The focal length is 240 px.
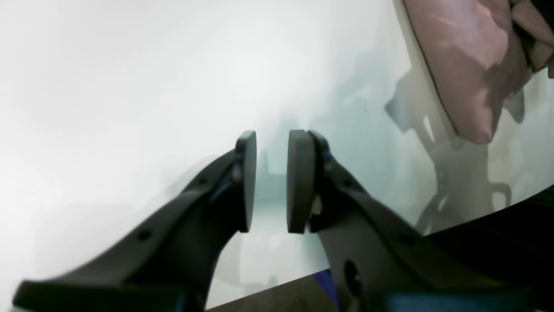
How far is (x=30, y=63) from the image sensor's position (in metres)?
0.129

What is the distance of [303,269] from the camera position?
0.596 feet

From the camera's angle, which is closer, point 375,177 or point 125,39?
point 125,39

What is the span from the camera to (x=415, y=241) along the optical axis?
0.199 ft

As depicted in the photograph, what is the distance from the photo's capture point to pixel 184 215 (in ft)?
0.222

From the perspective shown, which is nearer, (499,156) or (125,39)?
(125,39)

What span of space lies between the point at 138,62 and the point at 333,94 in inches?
5.17

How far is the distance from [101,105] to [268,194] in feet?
0.389

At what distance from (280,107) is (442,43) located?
0.136 m

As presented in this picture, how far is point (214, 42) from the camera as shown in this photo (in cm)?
15.2

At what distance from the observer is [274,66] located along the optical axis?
16.4 centimetres

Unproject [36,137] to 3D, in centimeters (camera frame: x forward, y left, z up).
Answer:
(13.3, 14.2, 1.2)

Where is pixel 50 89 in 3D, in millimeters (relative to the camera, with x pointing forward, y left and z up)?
(133, 133, 40)

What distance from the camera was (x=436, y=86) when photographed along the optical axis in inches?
7.89

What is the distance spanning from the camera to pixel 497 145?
0.222 m

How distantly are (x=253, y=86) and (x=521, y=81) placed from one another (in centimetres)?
24.2

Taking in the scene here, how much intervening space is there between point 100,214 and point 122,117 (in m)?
0.062

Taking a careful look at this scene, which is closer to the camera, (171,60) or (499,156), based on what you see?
(171,60)

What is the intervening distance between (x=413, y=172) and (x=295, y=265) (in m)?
0.126

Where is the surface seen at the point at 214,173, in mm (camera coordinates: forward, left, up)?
(90, 26, -6)

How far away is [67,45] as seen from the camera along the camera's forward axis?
0.133 metres
